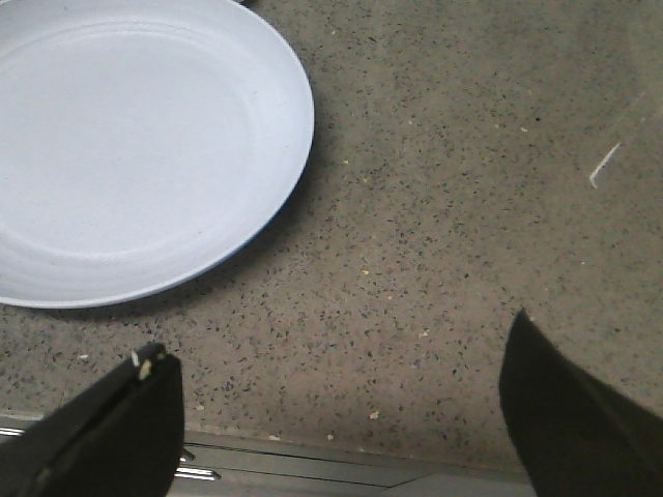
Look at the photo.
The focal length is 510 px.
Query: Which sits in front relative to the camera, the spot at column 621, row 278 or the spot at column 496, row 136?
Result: spot at column 621, row 278
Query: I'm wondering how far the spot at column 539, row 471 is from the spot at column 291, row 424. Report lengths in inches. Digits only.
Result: 6.0
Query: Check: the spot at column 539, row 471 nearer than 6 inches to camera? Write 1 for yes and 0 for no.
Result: 1
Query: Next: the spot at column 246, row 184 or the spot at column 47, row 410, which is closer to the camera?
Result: spot at column 47, row 410
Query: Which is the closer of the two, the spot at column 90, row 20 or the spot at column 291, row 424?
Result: spot at column 291, row 424
